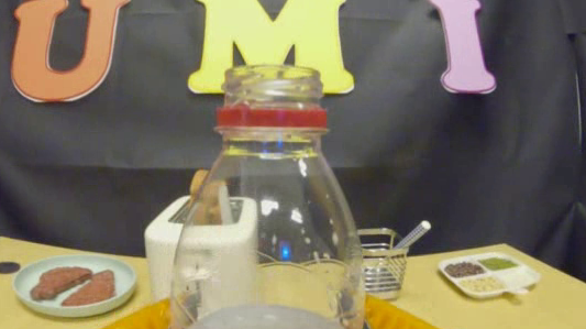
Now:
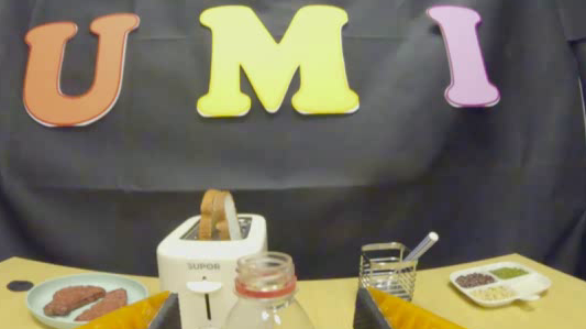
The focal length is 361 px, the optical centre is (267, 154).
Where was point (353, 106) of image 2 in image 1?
[347, 86]
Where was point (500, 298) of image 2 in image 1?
[489, 290]
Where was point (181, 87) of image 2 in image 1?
[173, 63]
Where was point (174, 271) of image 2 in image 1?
[163, 254]
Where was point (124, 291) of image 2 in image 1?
[111, 272]
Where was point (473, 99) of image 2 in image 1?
[469, 85]
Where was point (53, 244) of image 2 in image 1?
[39, 223]
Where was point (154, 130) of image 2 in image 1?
[144, 106]
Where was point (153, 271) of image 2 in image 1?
[140, 251]
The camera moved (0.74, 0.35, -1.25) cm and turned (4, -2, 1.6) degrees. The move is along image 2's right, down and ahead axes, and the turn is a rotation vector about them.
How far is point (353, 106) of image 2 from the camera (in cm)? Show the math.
Match in image 1: (347, 86)
Lens distortion: too large to triangulate
Estimated depth ≈ 72.7 cm
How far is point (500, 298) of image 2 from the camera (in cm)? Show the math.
Match in image 1: (489, 290)
Lens distortion: too large to triangulate
Estimated depth ≈ 41.4 cm
